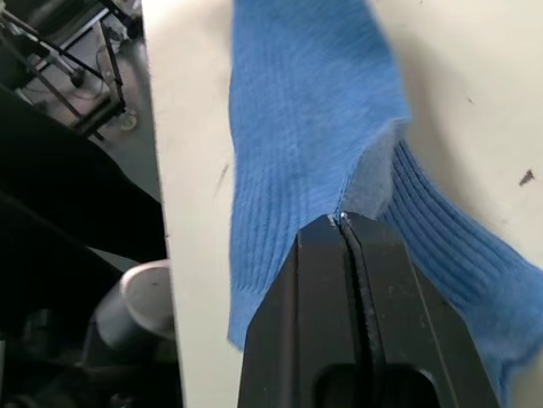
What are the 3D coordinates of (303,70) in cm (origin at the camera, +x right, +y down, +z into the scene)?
(1.3, -5.6, 18.7)

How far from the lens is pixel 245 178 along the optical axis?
0.172 metres

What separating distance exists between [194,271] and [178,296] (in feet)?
0.046

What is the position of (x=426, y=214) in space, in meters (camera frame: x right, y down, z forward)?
(0.055, 0.004, 0.155)

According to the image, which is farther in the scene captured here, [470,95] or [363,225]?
[470,95]

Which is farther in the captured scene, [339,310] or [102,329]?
[102,329]

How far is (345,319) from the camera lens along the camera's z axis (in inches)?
2.44

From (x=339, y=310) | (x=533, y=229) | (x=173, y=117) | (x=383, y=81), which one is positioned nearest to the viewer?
(x=339, y=310)

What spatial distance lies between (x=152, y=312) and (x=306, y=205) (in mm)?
272

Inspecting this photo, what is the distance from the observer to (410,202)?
15.9 centimetres

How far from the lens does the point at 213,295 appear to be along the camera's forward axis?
0.700 feet

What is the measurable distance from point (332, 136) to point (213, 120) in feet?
0.427

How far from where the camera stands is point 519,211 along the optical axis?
5.92 inches

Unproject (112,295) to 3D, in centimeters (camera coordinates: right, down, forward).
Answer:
(-13.9, 8.0, 40.7)

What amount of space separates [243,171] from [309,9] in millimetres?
77

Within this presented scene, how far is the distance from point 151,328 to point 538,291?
316mm

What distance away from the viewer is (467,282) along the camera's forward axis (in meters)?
0.145

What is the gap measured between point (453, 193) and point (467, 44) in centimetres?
7.8

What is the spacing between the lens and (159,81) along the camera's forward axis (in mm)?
345

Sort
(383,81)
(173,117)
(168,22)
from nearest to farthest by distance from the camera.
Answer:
(383,81), (173,117), (168,22)

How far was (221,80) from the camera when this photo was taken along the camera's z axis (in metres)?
0.299

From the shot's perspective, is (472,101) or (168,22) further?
(168,22)

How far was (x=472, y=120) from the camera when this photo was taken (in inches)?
6.93
